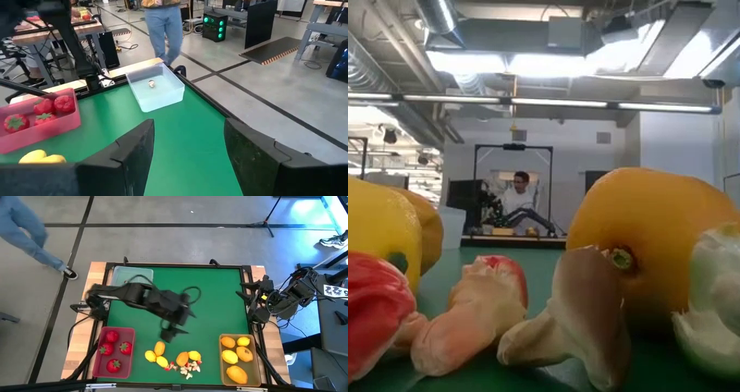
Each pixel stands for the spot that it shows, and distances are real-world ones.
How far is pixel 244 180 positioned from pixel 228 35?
14.257 feet

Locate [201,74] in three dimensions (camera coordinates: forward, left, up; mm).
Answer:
(2662, -422, 339)

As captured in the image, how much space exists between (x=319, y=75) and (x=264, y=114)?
4.144 ft

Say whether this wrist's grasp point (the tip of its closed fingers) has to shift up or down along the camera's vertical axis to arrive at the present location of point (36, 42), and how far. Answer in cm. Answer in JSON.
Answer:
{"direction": "up", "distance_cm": 56.8}

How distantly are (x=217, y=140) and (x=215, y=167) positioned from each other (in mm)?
94

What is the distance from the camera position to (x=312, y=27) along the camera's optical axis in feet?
8.810

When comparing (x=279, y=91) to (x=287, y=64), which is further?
(x=287, y=64)

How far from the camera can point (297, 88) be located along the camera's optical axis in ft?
7.284

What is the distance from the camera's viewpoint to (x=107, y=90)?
820 millimetres

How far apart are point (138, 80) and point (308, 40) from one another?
3.095 m

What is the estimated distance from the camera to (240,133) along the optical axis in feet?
0.280

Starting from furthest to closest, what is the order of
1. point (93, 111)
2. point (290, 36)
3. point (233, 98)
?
point (290, 36) > point (233, 98) > point (93, 111)

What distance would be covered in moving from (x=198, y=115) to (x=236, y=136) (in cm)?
56.7

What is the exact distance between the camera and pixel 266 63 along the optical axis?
2.827 meters

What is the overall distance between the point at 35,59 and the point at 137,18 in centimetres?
446.0

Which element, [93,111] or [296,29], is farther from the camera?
[296,29]

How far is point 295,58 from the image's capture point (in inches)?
114.19

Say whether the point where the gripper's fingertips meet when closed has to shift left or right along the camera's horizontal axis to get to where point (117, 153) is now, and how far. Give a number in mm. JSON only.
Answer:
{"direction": "left", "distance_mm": 31}

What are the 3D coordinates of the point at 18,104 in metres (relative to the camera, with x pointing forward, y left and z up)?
(0.649, 0.567, -0.025)

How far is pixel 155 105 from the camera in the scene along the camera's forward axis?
679 millimetres

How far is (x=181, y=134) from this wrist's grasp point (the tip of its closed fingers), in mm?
485

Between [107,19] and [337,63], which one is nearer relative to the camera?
[337,63]

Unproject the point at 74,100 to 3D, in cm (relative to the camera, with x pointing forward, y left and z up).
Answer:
(65.8, 36.4, -0.9)

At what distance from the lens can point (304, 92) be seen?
7.046 feet

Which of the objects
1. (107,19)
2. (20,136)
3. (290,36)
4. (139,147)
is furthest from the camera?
(107,19)

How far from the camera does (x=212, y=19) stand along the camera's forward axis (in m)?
3.688

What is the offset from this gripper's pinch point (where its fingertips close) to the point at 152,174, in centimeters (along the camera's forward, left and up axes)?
(36.7, 6.5, -18.7)
